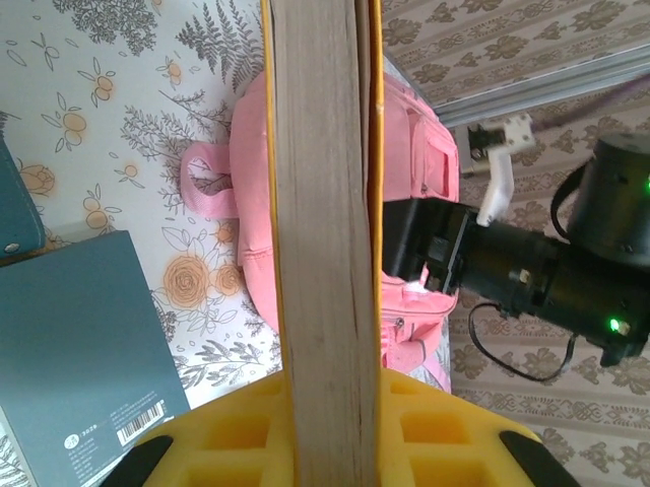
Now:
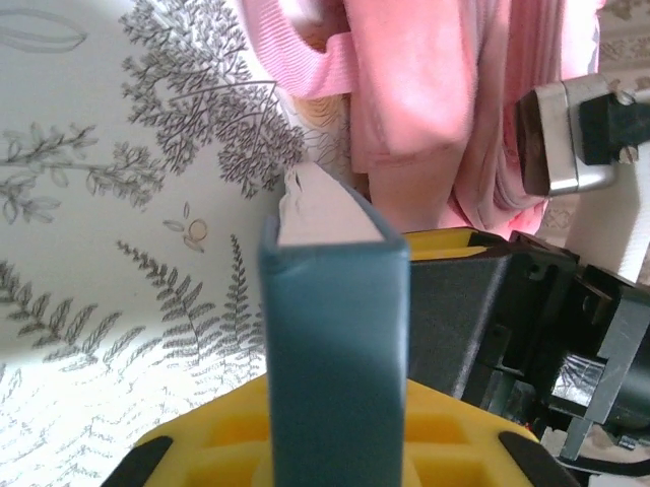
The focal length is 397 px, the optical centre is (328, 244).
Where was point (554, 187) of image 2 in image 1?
moved
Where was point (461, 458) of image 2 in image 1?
on the gripper
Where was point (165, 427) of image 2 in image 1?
on the gripper
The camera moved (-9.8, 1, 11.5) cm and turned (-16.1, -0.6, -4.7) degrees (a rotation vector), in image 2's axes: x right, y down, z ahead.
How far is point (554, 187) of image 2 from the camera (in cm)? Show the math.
Match in image 1: it moved, so can't triangulate
Depth: about 14.3 cm
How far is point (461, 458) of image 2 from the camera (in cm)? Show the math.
Match in image 1: it moves with the camera, so can't triangulate
Depth: about 5.7 cm
